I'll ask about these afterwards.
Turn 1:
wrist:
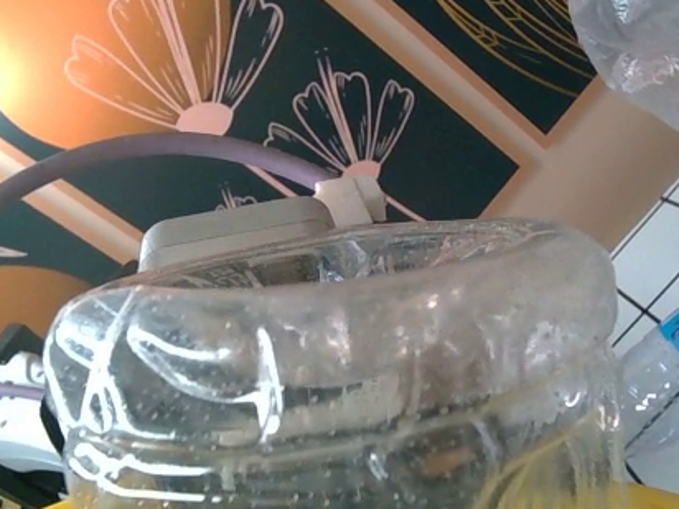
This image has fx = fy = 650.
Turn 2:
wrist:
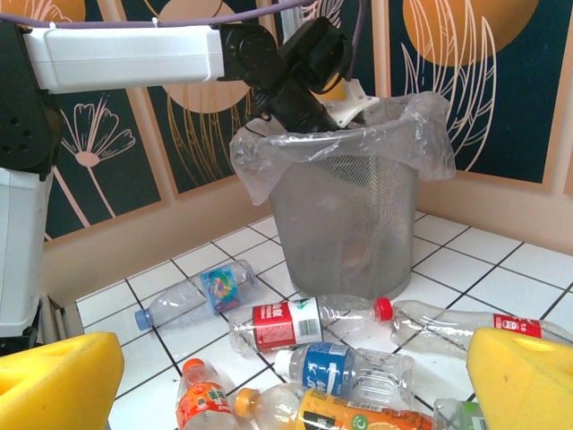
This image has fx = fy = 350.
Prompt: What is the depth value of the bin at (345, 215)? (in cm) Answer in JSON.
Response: {"result_cm": 47.9}

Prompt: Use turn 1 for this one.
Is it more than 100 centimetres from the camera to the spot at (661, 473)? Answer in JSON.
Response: {"result": false}

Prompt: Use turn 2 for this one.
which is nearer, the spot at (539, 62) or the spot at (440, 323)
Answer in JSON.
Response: {"result": "spot at (440, 323)"}

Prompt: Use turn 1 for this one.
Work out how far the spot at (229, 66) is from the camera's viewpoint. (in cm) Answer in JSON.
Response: {"result_cm": 66.4}

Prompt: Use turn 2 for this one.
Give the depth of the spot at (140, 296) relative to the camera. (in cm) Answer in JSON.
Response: {"result_cm": 67.4}

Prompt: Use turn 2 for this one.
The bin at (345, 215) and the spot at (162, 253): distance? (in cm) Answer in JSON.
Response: {"result_cm": 53.9}

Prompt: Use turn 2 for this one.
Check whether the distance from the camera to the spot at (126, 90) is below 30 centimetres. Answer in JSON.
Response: {"result": false}

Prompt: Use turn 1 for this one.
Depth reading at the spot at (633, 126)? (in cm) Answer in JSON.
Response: {"result_cm": 70.3}

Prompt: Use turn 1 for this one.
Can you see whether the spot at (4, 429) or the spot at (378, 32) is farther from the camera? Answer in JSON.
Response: {"result": "spot at (378, 32)"}

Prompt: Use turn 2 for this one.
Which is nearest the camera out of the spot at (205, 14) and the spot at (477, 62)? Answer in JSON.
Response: {"result": "spot at (477, 62)"}

